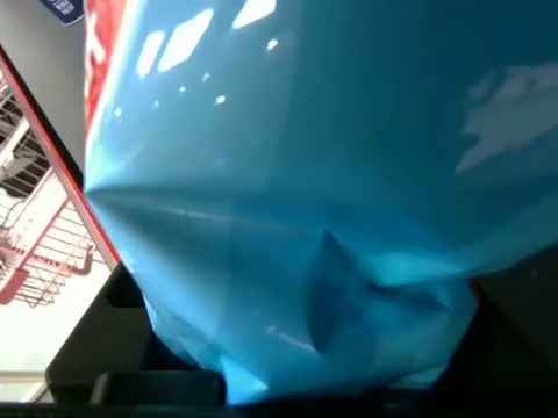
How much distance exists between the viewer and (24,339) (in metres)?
1.568

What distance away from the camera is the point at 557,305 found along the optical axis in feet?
0.457

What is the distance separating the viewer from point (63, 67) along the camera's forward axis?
15.15 inches

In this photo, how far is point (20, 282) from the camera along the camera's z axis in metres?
0.648

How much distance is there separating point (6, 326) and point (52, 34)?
5.734 ft

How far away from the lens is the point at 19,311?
1.643m

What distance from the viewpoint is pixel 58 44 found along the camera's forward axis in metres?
0.416

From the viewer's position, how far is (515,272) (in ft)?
0.487

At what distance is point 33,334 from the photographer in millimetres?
1562

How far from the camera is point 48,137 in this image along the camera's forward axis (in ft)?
1.125

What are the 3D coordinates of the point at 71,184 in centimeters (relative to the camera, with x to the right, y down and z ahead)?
(-17.3, -2.1, 29.8)

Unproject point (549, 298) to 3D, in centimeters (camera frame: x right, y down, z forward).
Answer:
(9.5, 3.2, 14.1)

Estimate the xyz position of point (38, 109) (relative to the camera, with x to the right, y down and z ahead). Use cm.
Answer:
(-25.4, -10.5, 37.5)
